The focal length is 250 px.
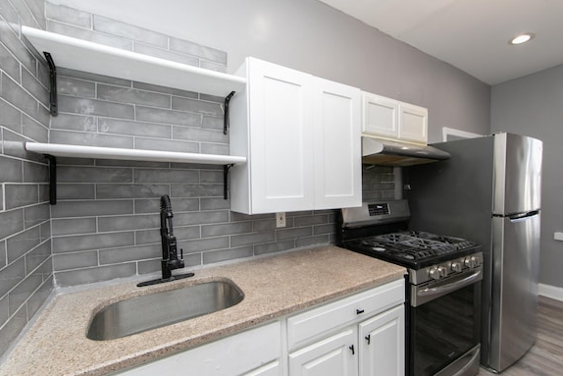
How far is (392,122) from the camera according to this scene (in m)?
1.87

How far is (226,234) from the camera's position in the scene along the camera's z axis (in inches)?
59.8

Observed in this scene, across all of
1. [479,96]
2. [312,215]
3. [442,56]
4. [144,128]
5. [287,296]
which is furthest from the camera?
[479,96]

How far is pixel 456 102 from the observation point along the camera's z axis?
2.83m

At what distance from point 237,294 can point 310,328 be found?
39cm

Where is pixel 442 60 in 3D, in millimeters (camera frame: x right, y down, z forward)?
(1792, -1406, 2679)

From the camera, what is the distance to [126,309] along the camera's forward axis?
115 cm

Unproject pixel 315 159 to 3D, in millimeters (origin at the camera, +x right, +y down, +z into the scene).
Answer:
(206, -167, 1469)

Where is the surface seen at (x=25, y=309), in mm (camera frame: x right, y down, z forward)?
(-848, 405, 861)

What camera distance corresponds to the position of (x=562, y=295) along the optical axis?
2666mm

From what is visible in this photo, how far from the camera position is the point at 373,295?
1.23 meters

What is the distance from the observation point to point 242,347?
903 mm

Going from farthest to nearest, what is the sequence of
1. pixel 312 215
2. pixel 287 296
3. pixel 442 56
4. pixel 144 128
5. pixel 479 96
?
pixel 479 96 > pixel 442 56 > pixel 312 215 > pixel 144 128 > pixel 287 296

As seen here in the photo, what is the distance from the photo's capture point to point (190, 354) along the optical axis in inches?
32.0

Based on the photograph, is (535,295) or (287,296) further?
(535,295)

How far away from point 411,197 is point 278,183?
1572mm

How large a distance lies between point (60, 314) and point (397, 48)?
299cm

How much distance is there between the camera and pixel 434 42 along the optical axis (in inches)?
92.7

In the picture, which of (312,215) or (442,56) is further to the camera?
(442,56)

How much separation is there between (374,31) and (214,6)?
1.44 m

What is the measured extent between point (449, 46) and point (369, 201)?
6.01 feet

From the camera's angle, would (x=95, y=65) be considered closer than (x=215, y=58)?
Yes

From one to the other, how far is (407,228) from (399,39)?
180cm
